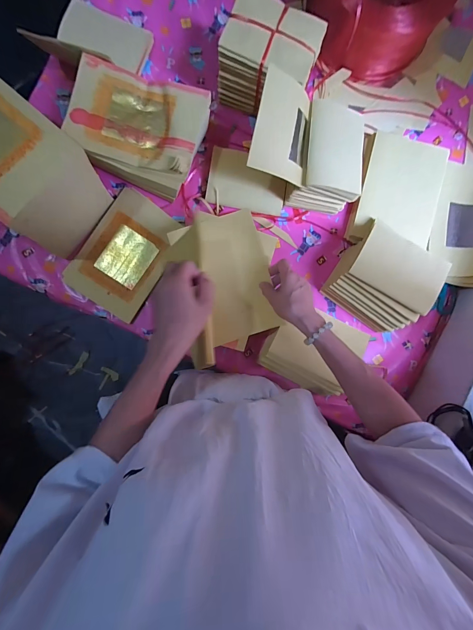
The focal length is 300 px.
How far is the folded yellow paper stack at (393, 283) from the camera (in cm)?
59.3
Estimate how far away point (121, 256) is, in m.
0.607
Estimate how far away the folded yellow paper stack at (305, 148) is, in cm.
55.9
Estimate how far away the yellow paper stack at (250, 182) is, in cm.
62.2
